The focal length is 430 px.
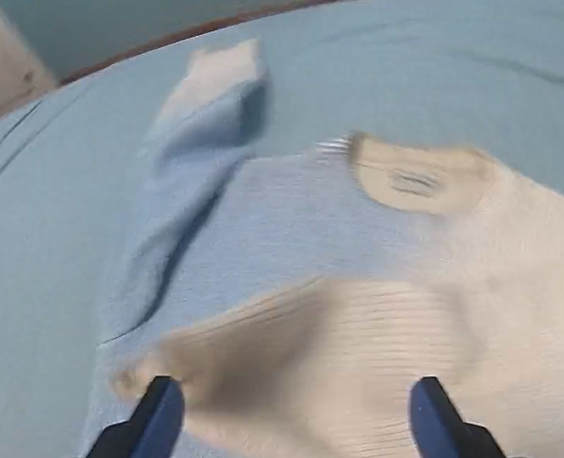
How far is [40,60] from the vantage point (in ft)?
5.626

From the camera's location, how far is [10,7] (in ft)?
4.751

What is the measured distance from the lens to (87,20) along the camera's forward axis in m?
1.559

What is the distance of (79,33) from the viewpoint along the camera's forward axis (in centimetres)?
161.1
